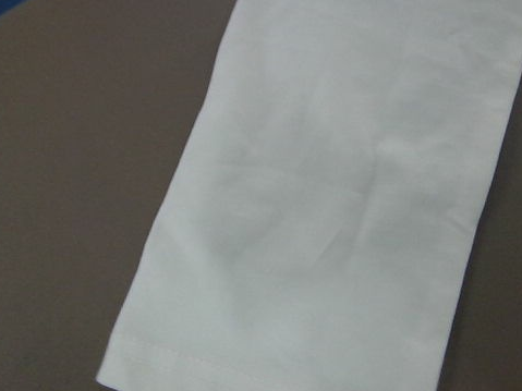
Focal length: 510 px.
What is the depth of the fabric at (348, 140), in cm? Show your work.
Physical size ≈ 12.3 cm
Endpoints: (205, 100), (491, 180)
Size in pixels = √((491 - 205)² + (180 - 100)²) = 297 px
Depth = focal length × physical size / size in pixels = 510 × 12.3 / 297 = 21.1 cm
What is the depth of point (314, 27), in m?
0.227
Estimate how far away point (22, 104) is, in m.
0.231
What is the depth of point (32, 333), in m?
0.200
